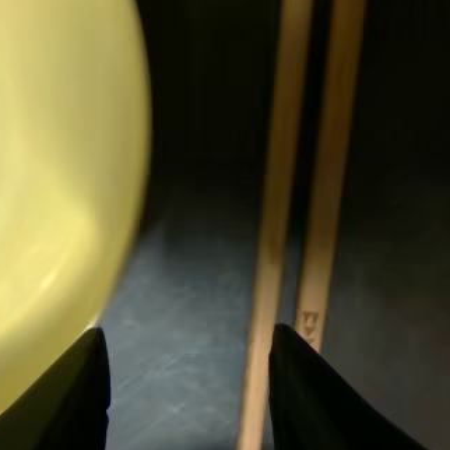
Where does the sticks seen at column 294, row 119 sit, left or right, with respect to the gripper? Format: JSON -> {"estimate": "right"}
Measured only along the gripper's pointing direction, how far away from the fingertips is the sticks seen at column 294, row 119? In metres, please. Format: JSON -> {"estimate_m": 0.041}
